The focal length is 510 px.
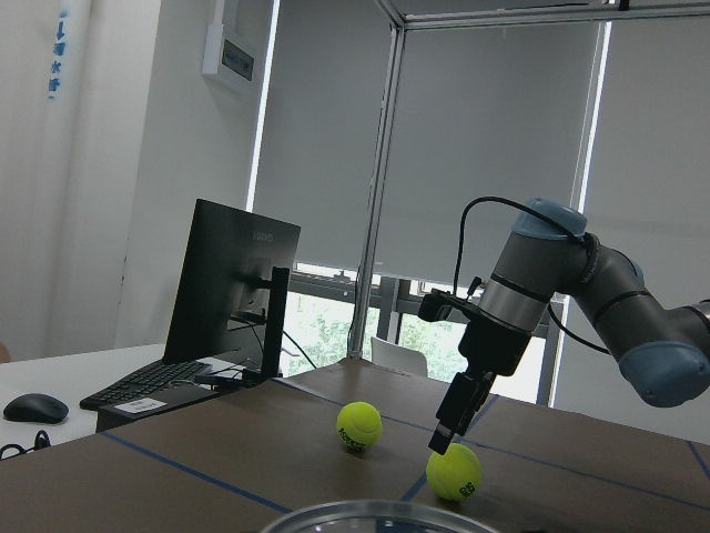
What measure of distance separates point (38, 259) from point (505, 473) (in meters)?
2.143

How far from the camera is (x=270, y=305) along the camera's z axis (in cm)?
117.8

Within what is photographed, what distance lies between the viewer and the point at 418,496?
0.647 m

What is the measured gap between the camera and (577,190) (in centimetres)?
219.1

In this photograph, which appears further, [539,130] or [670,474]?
[539,130]

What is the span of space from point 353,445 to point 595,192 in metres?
1.810

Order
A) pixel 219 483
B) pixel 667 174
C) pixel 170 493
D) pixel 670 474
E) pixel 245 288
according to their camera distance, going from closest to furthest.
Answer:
pixel 170 493, pixel 219 483, pixel 670 474, pixel 245 288, pixel 667 174

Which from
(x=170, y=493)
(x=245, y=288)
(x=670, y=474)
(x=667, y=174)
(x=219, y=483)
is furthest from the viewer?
(x=667, y=174)

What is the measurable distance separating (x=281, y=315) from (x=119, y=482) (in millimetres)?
629

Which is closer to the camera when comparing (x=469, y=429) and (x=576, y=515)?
(x=576, y=515)

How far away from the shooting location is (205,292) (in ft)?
3.286

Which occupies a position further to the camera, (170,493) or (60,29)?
(60,29)

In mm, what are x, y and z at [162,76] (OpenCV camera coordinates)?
(-799, -799, 2135)

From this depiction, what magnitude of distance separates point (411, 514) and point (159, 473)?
297 millimetres

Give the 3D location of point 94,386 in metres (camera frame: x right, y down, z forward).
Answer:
(-0.578, 0.263, 1.144)

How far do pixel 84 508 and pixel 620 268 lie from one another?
2.063ft

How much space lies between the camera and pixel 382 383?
1.168 m

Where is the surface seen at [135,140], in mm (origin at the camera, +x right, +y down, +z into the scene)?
(-888, -519, 2086)

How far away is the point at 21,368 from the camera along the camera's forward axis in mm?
1189

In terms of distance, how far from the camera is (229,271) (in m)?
1.070

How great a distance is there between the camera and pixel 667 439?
106.7 cm

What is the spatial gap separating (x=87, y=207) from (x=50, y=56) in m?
0.634

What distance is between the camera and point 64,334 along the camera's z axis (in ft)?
7.280
